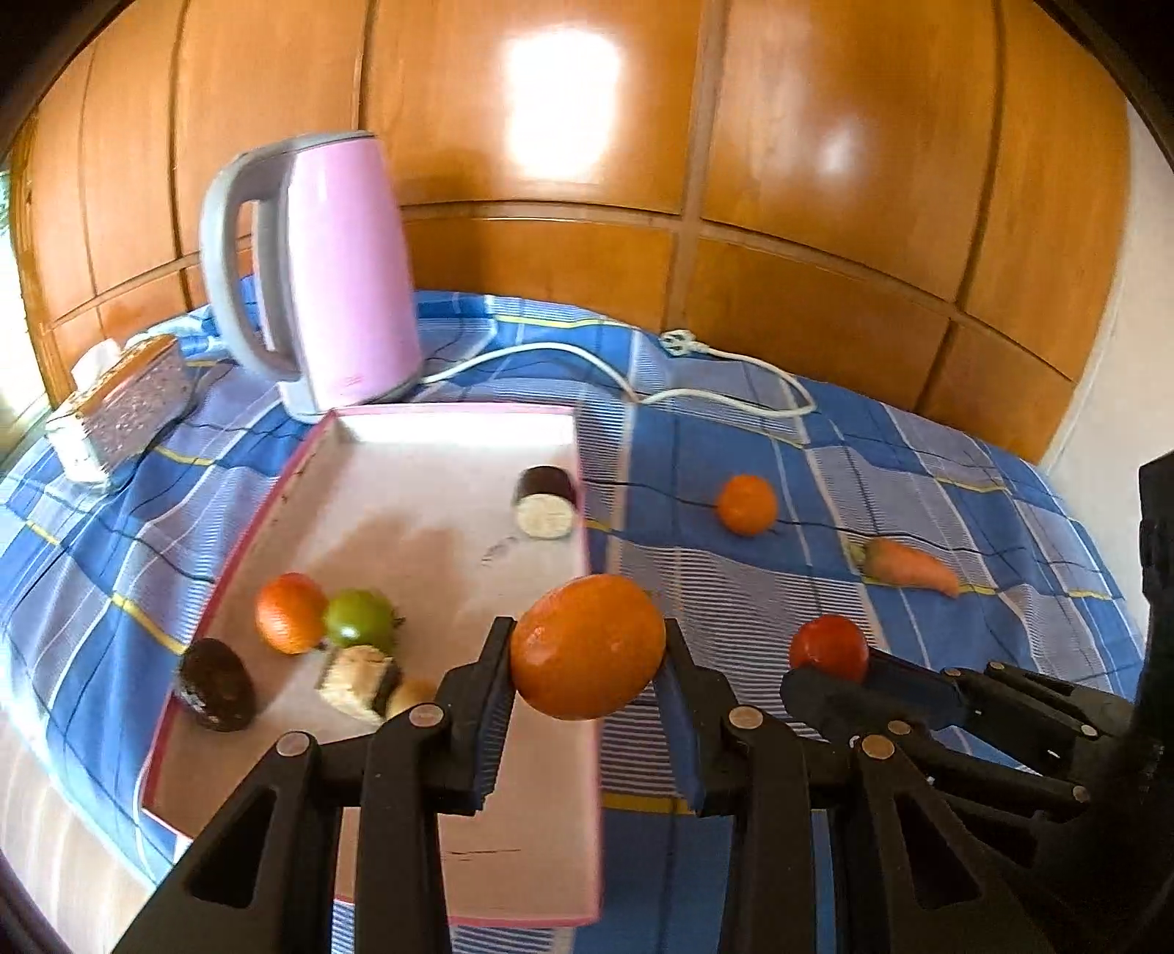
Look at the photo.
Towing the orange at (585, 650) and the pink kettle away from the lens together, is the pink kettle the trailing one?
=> no
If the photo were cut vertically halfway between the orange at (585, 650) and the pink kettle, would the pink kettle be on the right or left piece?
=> left
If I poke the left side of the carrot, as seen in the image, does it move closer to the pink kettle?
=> no
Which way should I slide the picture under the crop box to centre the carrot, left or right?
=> left
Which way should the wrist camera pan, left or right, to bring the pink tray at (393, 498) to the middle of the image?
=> left
